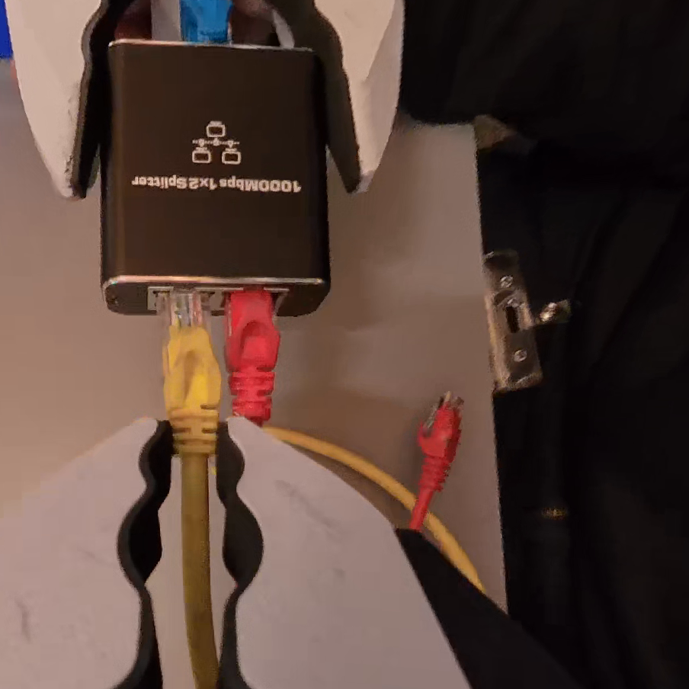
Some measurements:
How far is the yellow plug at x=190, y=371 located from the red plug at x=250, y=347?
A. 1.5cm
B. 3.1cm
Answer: A
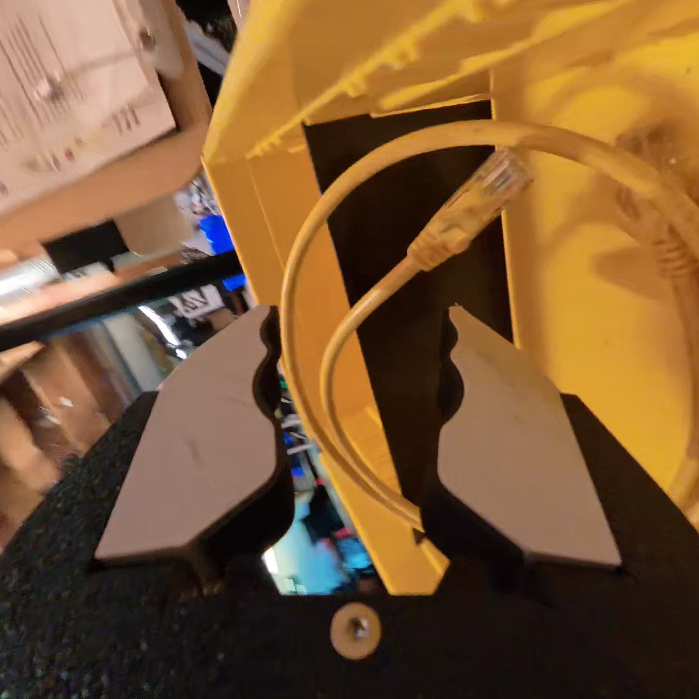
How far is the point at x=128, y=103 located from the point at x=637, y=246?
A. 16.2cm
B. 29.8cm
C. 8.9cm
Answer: B
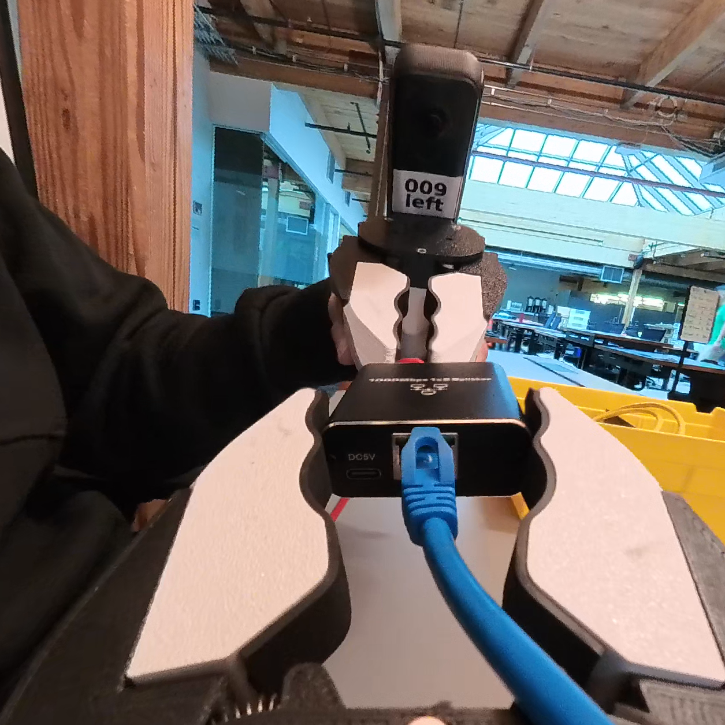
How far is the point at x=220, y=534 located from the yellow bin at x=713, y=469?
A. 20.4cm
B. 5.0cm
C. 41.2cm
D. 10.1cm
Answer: C
